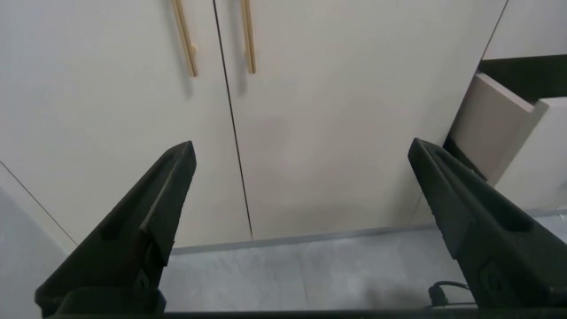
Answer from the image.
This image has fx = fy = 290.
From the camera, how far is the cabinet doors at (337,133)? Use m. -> 0.495 metres.
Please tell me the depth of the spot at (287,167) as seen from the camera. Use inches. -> 21.1 inches.
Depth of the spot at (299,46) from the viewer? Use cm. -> 38.1 centimetres.
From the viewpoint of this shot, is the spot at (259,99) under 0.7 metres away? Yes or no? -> Yes.
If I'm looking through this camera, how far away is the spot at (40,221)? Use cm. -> 57.0 centimetres.
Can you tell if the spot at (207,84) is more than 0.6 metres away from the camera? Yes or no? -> No.
